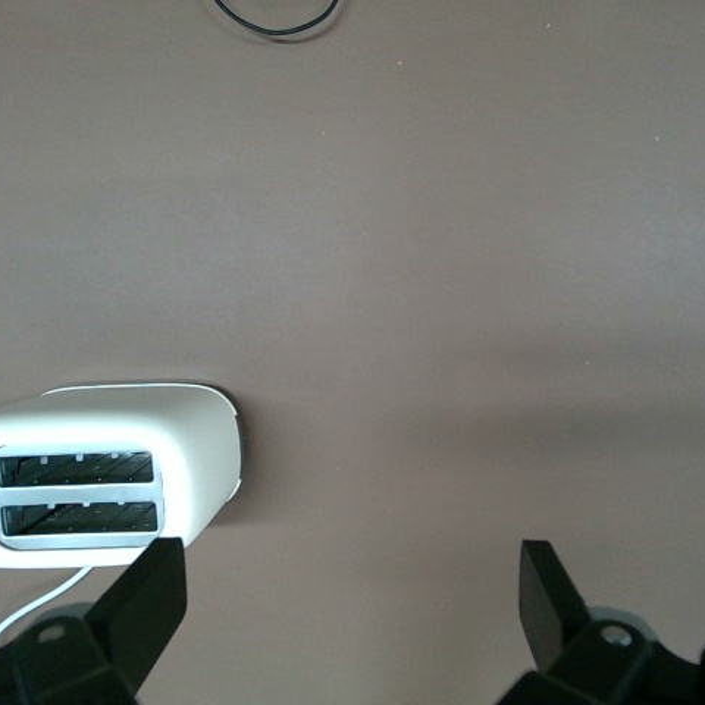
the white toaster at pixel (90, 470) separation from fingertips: 0.399 meters
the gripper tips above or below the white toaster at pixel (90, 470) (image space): below
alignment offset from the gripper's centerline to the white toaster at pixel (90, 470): left: 0.243 meters, down: 0.060 meters
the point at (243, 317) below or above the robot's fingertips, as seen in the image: above
